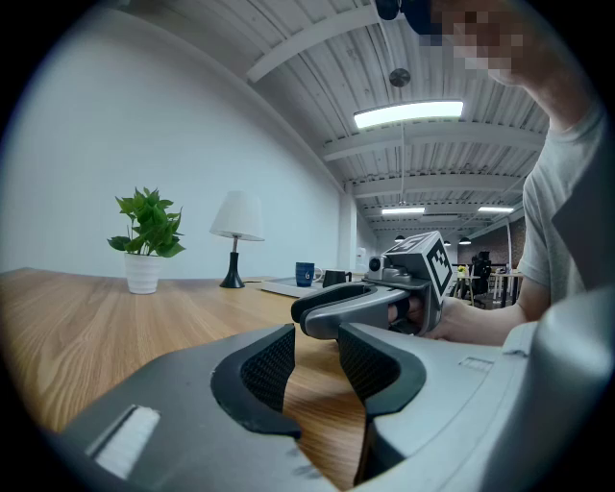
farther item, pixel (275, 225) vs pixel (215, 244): pixel (275, 225)
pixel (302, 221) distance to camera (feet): 5.4
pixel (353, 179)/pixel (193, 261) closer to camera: pixel (193, 261)
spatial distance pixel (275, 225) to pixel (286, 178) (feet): 1.8
